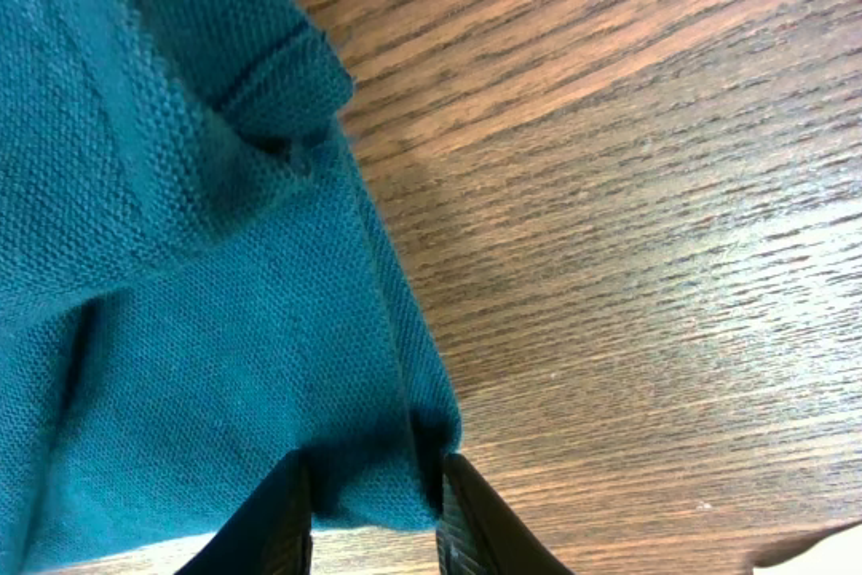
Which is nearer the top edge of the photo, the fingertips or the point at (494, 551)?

the fingertips

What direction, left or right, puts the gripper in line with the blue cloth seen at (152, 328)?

left

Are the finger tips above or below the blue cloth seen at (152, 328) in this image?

below

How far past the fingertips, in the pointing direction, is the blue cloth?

1.5 cm

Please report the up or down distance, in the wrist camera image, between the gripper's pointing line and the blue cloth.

up by 2.2 cm

